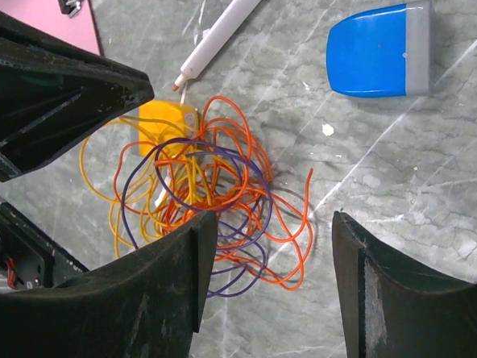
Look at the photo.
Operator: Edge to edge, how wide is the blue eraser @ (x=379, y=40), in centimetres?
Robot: around 5.1 centimetres
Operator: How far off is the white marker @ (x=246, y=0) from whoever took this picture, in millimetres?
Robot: around 216 millimetres
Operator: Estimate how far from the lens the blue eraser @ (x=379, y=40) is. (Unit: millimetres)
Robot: around 170 millimetres
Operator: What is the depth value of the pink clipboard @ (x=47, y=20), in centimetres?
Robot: around 32.7 centimetres
